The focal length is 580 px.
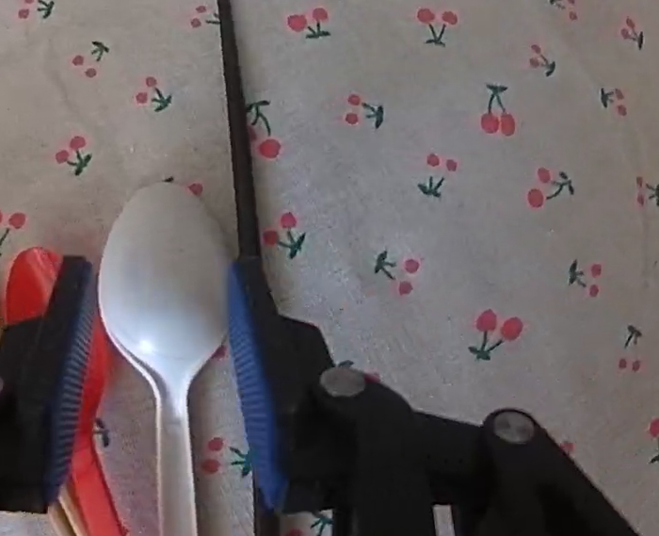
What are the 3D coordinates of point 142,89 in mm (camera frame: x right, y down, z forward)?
(-55, -53, 160)

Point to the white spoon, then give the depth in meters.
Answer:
(161,284), 0.136 meters

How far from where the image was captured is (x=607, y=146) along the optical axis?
0.573ft

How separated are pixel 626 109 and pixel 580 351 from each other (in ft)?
0.268

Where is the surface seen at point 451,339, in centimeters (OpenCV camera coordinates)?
(3.4, 2.0, 15.8)

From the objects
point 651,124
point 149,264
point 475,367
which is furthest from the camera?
point 651,124

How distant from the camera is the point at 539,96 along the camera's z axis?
0.175m

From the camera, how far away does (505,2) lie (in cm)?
18.1

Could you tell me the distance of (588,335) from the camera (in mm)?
162

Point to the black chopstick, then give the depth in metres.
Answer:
(238,123), 0.160 metres

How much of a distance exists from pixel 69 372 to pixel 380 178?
0.104 metres

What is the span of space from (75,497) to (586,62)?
0.671 ft

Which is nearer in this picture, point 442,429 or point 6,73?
point 442,429

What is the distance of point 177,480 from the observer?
0.452 ft

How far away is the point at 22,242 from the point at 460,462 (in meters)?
0.128

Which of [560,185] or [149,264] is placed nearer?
[149,264]

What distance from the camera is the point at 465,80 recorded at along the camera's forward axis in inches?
6.82

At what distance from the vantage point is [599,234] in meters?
0.169

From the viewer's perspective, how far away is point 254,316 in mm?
105
